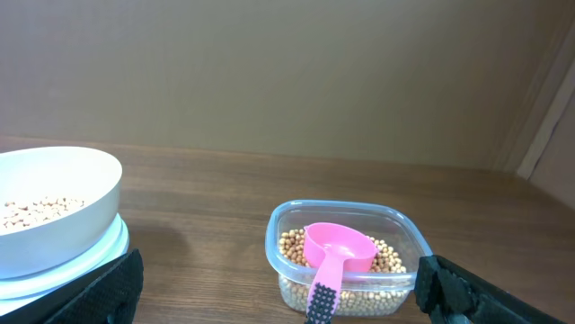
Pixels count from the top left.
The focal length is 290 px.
Prompt: How far must the arm move sideways so the gripper is aligned with the white bowl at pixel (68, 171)? Give it in cm. Use signs: + is right.
Response: -26.5

Prompt: How far does the hand have to reach forward to get level with the scoop? Give it in cm.
Response: 18.7

Prompt: lateral delta fingertips to the scoop
Give it in cm. Count right as positive.
Response: 4.7

Prompt: Ignoring left-right and up-down, how far ahead of the fingers along the gripper's pointing direction is the white bowl? Give it in cm.
Response: 24.1

